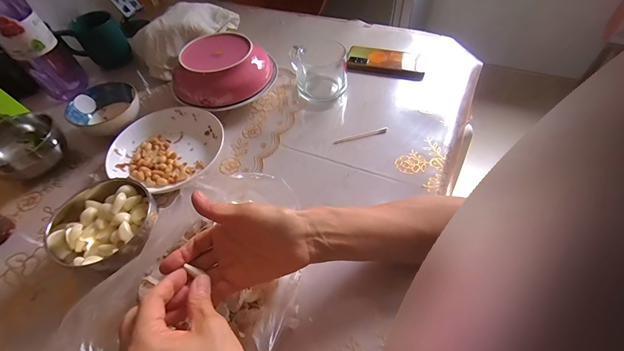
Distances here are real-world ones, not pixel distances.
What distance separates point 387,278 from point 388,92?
347 millimetres

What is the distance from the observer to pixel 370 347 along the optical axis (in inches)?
12.31

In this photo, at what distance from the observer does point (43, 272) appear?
1.259 ft

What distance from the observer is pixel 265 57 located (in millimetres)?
569

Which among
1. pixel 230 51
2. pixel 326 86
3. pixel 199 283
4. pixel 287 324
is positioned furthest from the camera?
pixel 326 86

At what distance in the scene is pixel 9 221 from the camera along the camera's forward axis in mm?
422

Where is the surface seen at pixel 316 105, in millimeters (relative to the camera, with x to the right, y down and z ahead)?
(9, -128, 541)

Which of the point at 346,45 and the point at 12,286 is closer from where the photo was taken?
the point at 12,286

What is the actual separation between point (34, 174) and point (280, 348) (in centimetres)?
47.0

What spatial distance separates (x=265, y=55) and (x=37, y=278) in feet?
1.60

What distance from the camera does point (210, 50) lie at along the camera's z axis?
1.744 ft

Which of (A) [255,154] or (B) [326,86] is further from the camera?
(B) [326,86]

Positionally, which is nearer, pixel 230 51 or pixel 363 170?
pixel 363 170

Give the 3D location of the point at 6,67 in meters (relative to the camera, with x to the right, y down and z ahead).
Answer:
(-0.609, -0.216, 0.589)

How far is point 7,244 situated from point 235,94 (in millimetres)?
393

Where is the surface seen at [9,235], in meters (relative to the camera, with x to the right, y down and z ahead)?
(-0.431, 0.085, 0.421)

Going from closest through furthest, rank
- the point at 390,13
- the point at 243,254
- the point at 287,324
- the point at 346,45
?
the point at 243,254 → the point at 287,324 → the point at 346,45 → the point at 390,13

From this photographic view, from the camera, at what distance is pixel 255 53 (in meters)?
0.56

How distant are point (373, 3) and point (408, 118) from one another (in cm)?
99.6

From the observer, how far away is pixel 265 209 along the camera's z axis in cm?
27.2

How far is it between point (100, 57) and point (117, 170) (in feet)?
1.25

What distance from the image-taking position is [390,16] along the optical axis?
126.1 cm

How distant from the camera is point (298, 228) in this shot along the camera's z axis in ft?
0.92
